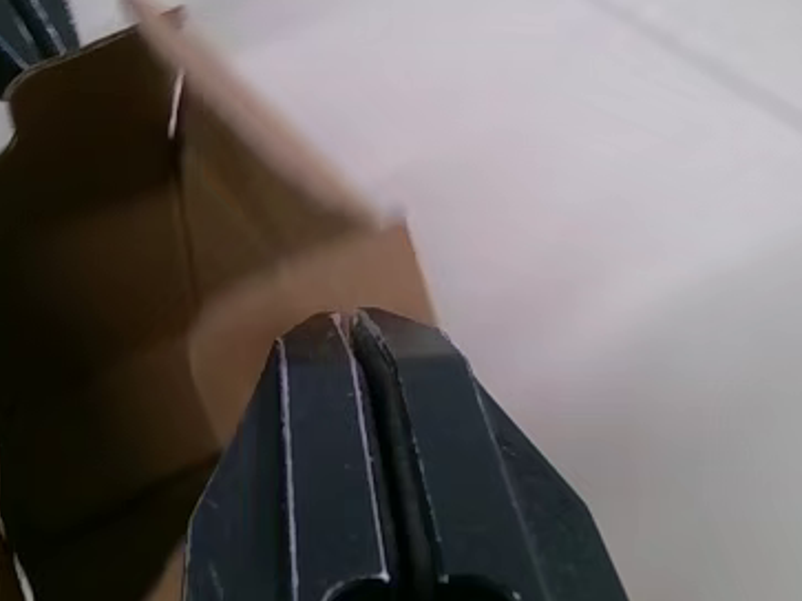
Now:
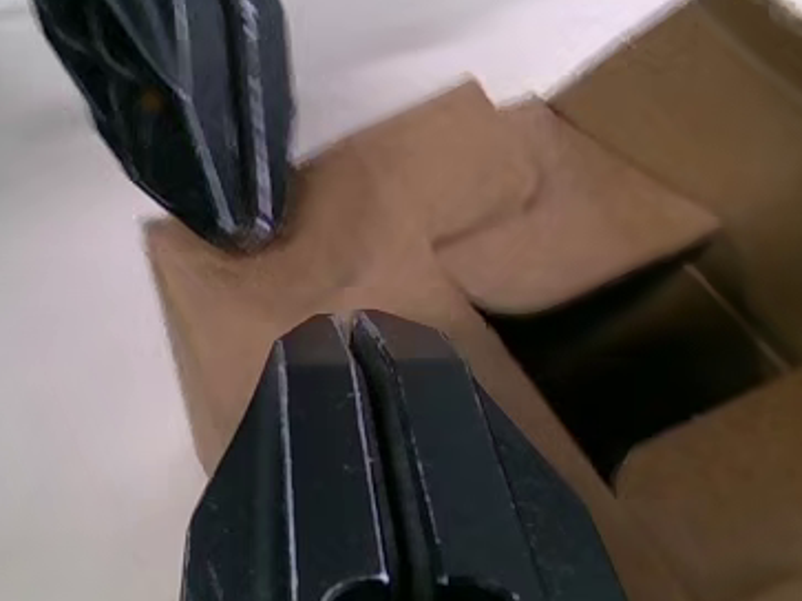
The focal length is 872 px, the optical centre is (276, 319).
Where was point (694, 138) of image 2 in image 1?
[207, 166]
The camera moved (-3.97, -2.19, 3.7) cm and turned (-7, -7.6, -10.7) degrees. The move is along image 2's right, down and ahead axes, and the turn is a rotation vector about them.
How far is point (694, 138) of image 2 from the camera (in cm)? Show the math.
Match in image 1: (207, 166)
Lens distortion: small
Corrected for the turn = (207, 166) rotated by (7, 7.6, 10.7) degrees = (363, 54)
Disparity in x = 363 - 694 = -331 px
Pixels from centre = 363 - 276 = 87 px
Depth = (focal length * move right - pixels from centre * move ahead) / disparity = (872 * (-3.97) - 87 * 3.7) / (-331) = (-3461.84 - 321.9) / (-331) = -3783.74 / (-331) = 11.4 cm
